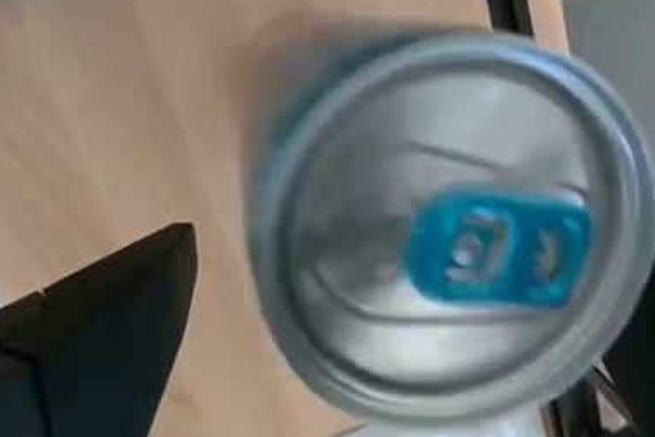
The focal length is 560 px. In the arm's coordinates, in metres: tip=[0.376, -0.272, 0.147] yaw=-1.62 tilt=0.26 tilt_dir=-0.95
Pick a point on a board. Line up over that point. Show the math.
Board: at (156, 66)
Going straight down, the gripper lands at: (390, 248)
Gap right in the image ≈ -0.056 m
Gap up in the image ≈ 0.028 m
Image right, in the arm's axes = (cos(yaw), sin(yaw)) = (cos(-1.62), sin(-1.62)) = (-0.049, -0.999)
Image up, in the arm's axes = (-sin(yaw), cos(yaw)) = (0.999, -0.049)
Move = gap right * image right + gap up * image up = -0.056 * (-0.049, -0.999) + 0.028 * (0.999, -0.049) = (0.031, 0.055) m
Goal = tip + move = (0.376, -0.272) + (0.031, 0.055) = (0.407, -0.217) m
Length of the move = sqrt(0.031^2 + 0.055^2) = 0.063 m
Lined up before moving (within 0.02 m)? 0.063 >= 0.02, so no
